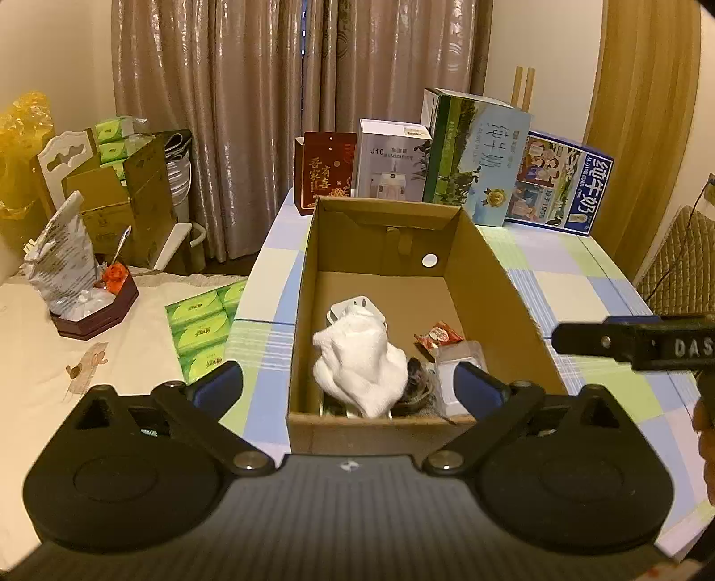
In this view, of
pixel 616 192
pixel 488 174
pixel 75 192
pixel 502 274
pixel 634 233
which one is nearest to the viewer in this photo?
pixel 502 274

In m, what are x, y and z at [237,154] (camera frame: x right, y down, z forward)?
(-0.540, -0.622, 1.457)

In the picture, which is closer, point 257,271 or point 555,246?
point 257,271

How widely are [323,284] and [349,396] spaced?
0.259 m

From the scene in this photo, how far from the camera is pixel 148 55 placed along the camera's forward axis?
1.131 metres

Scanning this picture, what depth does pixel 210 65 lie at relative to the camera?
117.6 cm

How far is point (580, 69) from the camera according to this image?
59.8cm

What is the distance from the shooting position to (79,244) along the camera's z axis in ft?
2.383

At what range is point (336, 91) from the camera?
1322 millimetres

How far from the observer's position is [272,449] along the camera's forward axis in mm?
290

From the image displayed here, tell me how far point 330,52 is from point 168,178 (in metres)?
0.868

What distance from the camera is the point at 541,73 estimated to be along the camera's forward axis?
0.790 metres

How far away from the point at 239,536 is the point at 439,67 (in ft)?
5.432

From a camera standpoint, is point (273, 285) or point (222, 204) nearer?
point (273, 285)

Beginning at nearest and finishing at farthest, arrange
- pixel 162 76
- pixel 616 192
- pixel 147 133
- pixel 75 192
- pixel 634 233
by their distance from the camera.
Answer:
pixel 75 192
pixel 616 192
pixel 634 233
pixel 147 133
pixel 162 76

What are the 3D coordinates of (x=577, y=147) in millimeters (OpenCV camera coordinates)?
(519, -310, 583)

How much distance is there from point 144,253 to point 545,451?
1159 mm

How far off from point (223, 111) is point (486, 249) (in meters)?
1.410

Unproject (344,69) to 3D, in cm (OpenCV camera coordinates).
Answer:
(-2.2, -94.1, 124.9)

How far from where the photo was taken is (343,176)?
0.632 m

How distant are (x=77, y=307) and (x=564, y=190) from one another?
1.281 metres

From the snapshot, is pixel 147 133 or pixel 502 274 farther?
pixel 147 133

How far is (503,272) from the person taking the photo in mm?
334
